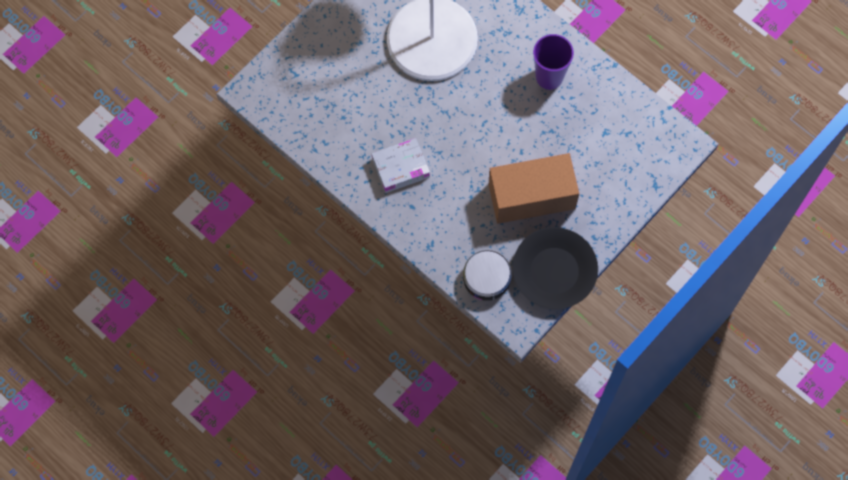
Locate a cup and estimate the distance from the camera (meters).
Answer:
(552,60), 2.952 meters

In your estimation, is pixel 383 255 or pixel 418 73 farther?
pixel 383 255

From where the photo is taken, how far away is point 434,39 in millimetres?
2971

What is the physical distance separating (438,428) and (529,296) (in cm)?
76.2

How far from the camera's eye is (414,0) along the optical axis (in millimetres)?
3002

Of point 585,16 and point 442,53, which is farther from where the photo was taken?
point 585,16

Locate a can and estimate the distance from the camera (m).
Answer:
(487, 275), 2.808 m

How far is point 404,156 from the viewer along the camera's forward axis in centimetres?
288.7

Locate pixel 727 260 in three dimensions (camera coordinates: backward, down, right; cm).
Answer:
(-241.4, 3.1, 45.6)

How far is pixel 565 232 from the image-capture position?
284.8cm

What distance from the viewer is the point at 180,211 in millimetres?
3652

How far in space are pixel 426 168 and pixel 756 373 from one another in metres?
1.056

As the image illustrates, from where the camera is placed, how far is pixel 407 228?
2873 millimetres

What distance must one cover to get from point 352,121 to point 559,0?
1.044 m

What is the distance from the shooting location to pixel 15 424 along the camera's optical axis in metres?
3.500

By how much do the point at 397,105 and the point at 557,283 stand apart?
446mm

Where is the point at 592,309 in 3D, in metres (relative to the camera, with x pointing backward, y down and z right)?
(-3.571, 0.155, 0.375)

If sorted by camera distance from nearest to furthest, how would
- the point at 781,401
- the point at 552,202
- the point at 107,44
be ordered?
the point at 552,202
the point at 781,401
the point at 107,44

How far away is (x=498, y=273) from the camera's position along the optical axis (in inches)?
110.58
